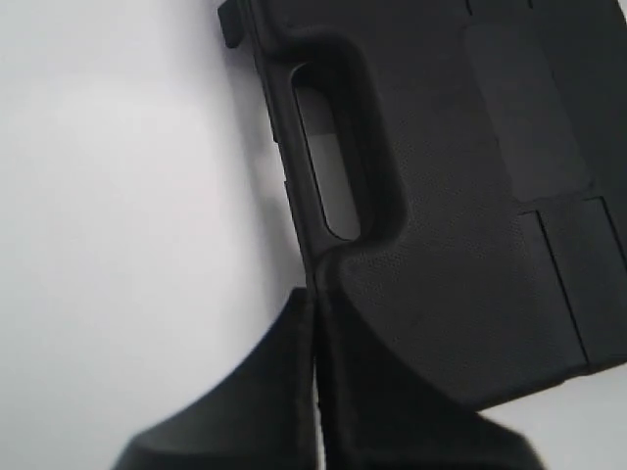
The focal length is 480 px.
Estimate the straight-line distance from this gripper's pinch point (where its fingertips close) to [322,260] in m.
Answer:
0.109

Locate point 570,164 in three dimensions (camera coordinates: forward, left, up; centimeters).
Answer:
(24.8, -13.2, 2.5)

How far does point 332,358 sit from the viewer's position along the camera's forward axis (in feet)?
0.275

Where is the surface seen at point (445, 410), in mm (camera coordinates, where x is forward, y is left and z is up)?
(65, -18, -26)

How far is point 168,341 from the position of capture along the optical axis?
0.248 meters

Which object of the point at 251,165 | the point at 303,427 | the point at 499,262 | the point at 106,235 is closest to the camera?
the point at 303,427

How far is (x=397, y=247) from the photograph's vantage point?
0.730 feet

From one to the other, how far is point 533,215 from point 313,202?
108 mm

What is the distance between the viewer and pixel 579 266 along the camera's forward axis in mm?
238

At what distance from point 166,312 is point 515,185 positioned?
0.617 feet

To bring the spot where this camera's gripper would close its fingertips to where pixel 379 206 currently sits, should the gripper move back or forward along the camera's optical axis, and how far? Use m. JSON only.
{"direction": "forward", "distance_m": 0.118}

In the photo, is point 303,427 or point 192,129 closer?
point 303,427

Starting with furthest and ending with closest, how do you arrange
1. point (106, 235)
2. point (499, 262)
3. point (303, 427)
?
point (106, 235) → point (499, 262) → point (303, 427)

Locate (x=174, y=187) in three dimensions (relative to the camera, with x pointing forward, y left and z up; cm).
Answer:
(26.5, 7.5, 1.4)

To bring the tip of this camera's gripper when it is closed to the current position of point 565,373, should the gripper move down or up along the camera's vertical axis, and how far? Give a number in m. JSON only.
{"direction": "down", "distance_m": 0.043}

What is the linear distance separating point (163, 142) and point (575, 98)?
0.733 ft

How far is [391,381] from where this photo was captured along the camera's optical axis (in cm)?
7.4

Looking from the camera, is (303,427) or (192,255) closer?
(303,427)

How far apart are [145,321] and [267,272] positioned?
0.067m

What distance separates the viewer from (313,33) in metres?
0.240

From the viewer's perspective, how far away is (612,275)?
241mm

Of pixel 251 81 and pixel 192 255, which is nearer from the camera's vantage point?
pixel 192 255

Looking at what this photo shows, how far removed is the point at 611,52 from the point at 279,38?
185 millimetres

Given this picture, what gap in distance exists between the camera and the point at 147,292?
9.89 inches

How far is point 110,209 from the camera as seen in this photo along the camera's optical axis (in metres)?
0.256

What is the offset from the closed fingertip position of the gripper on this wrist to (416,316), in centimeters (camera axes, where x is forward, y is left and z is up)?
(9.8, -4.6, -1.5)

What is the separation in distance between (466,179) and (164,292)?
16.4 cm
